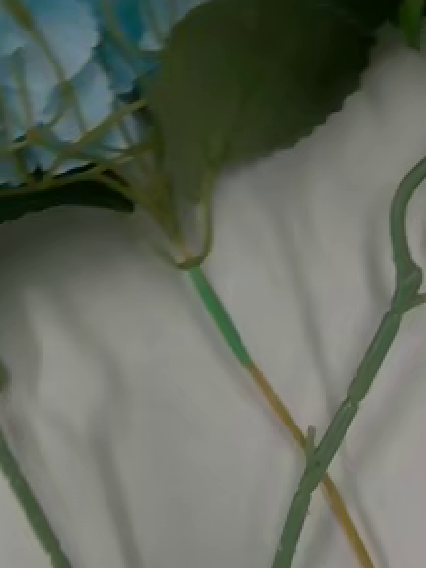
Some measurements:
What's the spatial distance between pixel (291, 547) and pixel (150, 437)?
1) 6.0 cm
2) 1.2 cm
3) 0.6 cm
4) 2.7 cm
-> 1) 6.0 cm
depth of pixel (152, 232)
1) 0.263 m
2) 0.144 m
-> 1) 0.263 m
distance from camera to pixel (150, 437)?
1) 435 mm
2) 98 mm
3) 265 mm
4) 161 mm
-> 3) 265 mm
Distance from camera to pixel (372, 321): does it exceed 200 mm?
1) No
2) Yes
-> 2) Yes
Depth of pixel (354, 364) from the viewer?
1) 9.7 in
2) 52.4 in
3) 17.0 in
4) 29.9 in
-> 1) 9.7 in
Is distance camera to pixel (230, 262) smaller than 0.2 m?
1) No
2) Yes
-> 1) No
